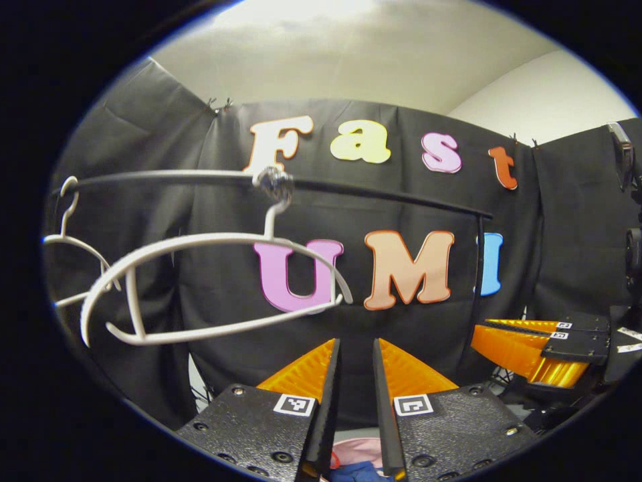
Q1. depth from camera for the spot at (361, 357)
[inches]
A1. ~25.9 in.

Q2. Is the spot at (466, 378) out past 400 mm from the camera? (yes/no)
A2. Yes.

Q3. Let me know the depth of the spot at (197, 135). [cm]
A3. ~84.0 cm.

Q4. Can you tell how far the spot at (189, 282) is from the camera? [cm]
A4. ~73.4 cm.

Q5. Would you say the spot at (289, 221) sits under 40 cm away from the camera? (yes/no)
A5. No.

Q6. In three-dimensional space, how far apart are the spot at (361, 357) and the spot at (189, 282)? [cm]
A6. ~73.2 cm.

